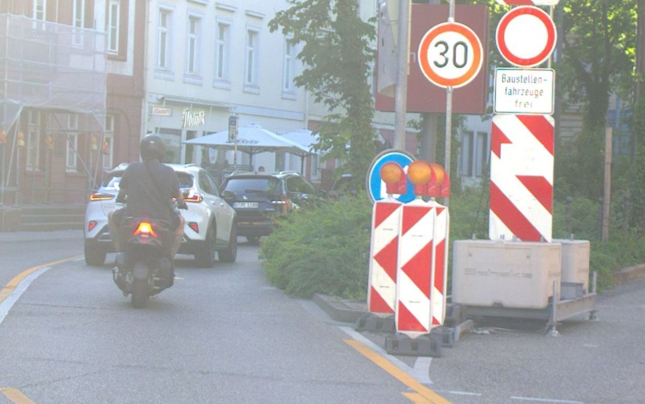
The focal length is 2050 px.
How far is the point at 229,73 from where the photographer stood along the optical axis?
65876 millimetres

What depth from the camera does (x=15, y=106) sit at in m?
47.6

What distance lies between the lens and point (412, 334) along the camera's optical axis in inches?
647

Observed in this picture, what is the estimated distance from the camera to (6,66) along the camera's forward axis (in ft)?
161

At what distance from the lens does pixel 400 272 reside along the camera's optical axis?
1870cm

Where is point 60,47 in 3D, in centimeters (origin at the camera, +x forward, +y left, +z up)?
(4917, 629, 369)

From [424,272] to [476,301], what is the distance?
1862 mm

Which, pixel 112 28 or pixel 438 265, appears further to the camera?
pixel 112 28

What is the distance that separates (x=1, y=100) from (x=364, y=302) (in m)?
29.7

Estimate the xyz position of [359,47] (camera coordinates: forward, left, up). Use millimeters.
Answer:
(35751, -640, 2662)

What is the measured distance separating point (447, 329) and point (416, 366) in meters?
4.57

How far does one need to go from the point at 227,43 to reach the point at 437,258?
162 ft

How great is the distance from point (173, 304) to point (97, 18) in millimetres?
37599

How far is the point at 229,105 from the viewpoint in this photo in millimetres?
65992

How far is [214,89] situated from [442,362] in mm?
49561

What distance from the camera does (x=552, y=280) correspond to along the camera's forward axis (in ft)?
62.7

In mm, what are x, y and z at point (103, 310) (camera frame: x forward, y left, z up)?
(18925, 2021, -995)

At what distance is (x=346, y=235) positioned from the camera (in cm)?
2281

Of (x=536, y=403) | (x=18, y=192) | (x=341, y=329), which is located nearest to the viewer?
(x=536, y=403)

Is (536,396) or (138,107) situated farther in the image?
(138,107)

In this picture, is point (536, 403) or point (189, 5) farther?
point (189, 5)

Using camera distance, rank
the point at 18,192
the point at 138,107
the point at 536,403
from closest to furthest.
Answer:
the point at 536,403 < the point at 18,192 < the point at 138,107

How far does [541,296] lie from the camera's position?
62.7 ft
